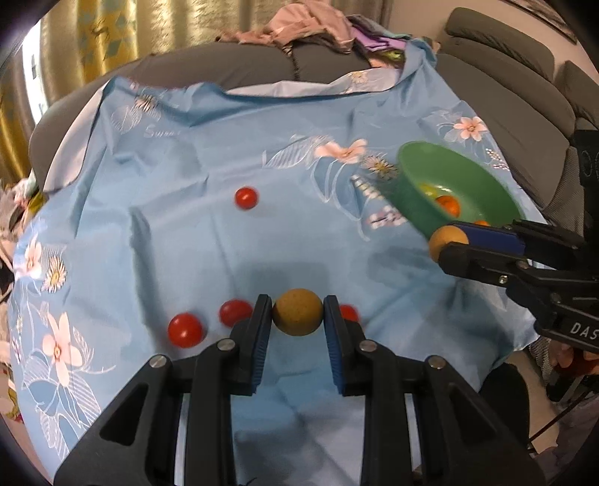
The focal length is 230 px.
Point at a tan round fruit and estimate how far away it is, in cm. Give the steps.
Pixel: (297, 312)
Opposite edges: (298, 288), (298, 336)
Apparent size = 336 - 288 = 48 px
Physical size: about 2.4 cm
Depth = focal length * physical size / apparent size = 230 * 2.4 / 48 = 11.5 cm
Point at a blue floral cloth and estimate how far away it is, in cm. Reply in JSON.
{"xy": [187, 157], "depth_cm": 30.5}
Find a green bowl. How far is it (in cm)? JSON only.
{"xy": [471, 175], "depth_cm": 28.4}
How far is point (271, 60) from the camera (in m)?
0.457
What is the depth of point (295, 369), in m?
0.166
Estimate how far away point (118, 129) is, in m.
0.321
